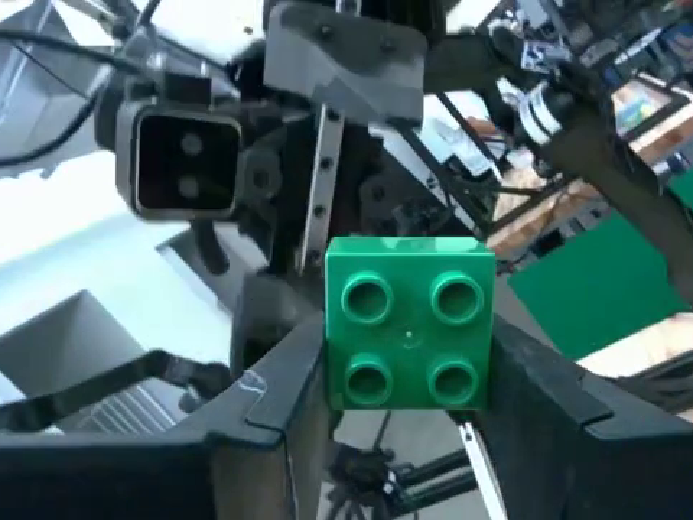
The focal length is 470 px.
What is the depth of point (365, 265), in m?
0.088
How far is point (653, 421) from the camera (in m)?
0.060
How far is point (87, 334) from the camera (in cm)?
350.6
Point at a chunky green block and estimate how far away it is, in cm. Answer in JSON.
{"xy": [409, 343], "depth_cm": 9.0}
